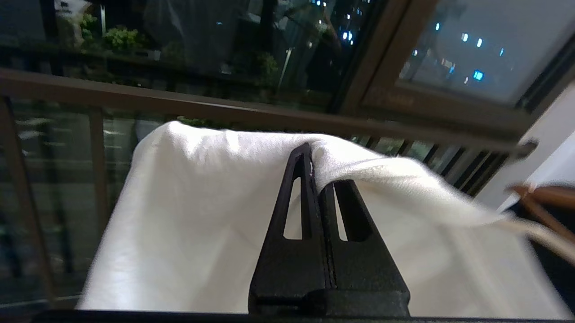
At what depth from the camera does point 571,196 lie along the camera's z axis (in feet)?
1.53

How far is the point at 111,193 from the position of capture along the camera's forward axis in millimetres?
662
